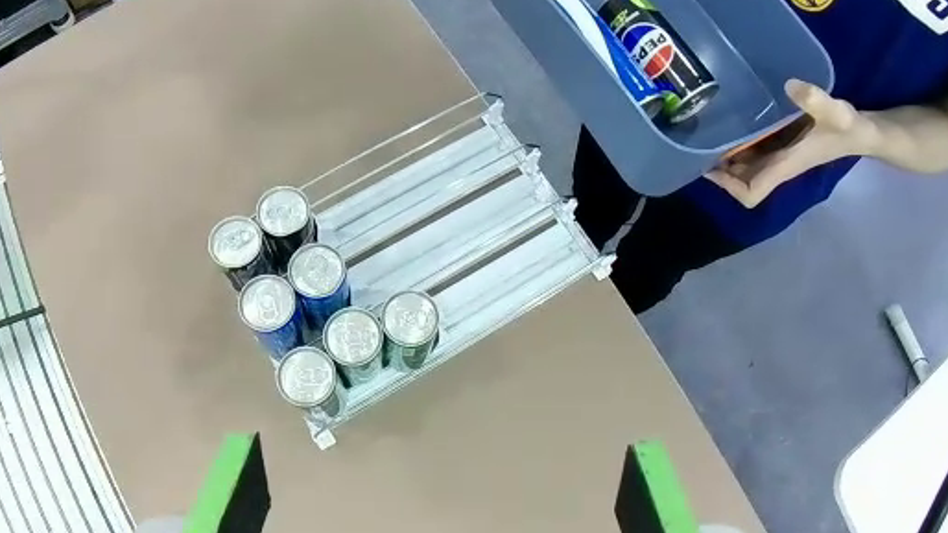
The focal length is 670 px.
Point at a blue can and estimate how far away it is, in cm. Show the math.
Position in the image: (268, 303)
Edge pixels: (254, 329), (296, 297)
Size in pixels = sqrt((296 - 254)^2 + (329 - 297)^2) = 53 px
True size ≈ 4.7 cm
Distance = focal length * true size / size in pixels = 670 * 4.7 / 53 = 59.4 cm
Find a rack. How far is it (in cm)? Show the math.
Position in the image: (447, 211)
Edge pixels: (348, 161), (464, 349)
Size in pixels = sqrt((464 - 348)^2 + (349 - 161)^2) = 221 px
True size ≈ 26.0 cm
Distance = focal length * true size / size in pixels = 670 * 26.0 / 221 = 78.8 cm
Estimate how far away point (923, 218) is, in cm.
185.6
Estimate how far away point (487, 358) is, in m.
0.71
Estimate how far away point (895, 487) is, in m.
0.70
